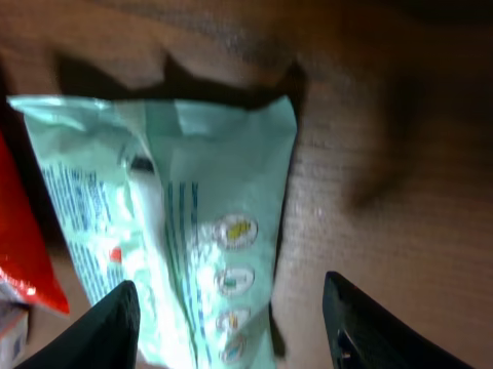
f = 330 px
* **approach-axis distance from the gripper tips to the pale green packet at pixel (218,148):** 1.2cm.
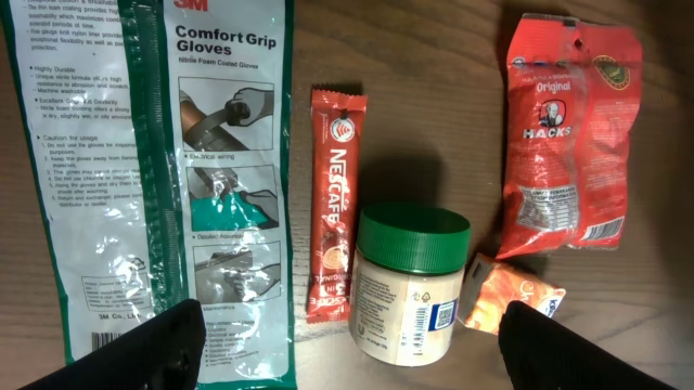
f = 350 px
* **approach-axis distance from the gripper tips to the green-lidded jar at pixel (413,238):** 8.3cm.
